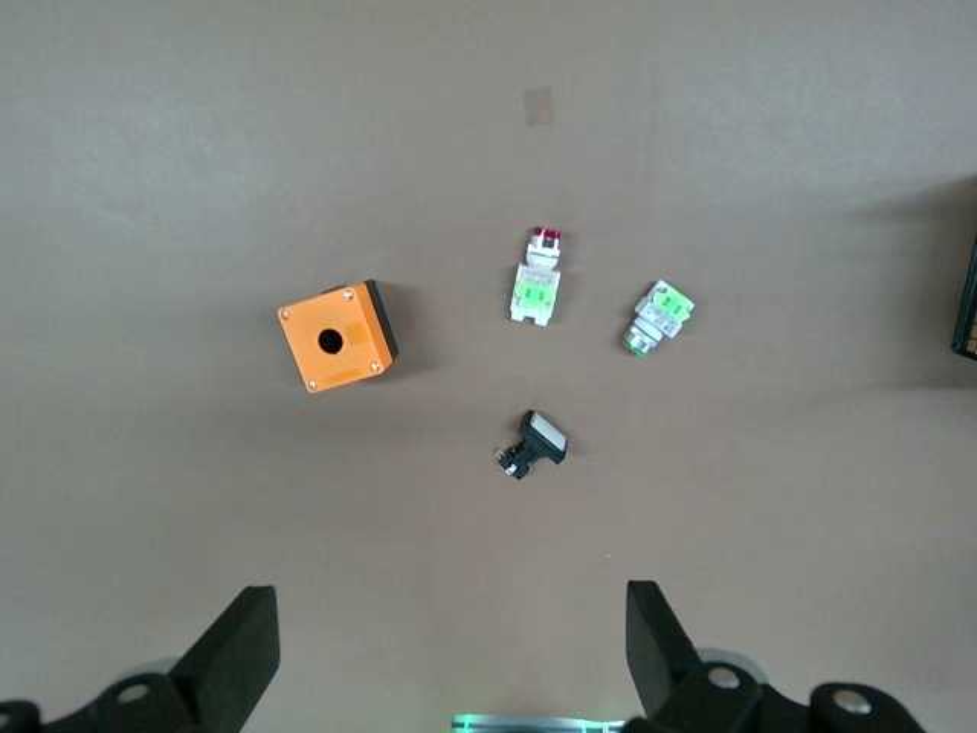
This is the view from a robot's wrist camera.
Does the TCP fall short of the orange box @ <338, 332> after 8 inches along its heading? (yes/no)
=> Yes
What's the left-right separation from the fingertips to the orange box @ <338, 332>? Answer in inches. Just the number. Use signs: + is right.
=> -4.7
